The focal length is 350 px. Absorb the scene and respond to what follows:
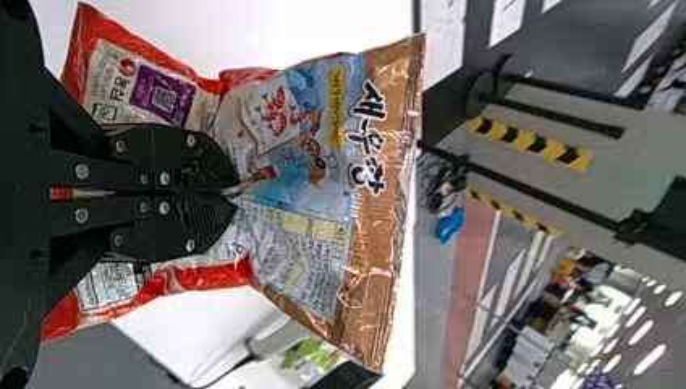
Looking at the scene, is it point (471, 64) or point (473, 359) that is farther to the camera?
point (473, 359)

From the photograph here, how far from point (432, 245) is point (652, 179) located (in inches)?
63.15

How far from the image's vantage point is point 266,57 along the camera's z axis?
16.87 inches

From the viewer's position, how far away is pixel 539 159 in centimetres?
231.3

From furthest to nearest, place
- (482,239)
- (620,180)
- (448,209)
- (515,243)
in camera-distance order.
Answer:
(515,243) > (482,239) > (448,209) > (620,180)

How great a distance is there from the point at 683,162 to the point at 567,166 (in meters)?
0.563

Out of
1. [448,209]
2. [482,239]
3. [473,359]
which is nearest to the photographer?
[448,209]

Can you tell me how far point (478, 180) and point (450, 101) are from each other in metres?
0.799

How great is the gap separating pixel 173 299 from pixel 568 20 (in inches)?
148.69

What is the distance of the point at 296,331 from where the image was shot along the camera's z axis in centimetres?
64.2

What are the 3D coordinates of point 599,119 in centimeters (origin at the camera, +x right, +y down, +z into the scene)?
(183.7, -52.9, 249.2)

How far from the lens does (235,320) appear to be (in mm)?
594

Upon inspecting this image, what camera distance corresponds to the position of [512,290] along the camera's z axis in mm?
6973

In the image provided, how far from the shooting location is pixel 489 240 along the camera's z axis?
14.101 feet

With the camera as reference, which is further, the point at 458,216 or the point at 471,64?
the point at 458,216

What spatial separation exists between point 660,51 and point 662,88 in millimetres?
803

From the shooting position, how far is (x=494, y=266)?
16.913ft

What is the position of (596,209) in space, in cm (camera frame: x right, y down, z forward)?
(158.3, 10.7, 217.7)

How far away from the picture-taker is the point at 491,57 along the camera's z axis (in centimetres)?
238.3

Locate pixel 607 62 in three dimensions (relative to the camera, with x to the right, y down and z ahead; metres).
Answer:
(3.501, -1.729, 4.602)

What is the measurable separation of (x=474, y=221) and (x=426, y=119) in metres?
1.814

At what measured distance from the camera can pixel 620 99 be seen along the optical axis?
217.1 cm

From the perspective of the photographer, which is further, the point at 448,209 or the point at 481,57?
the point at 448,209
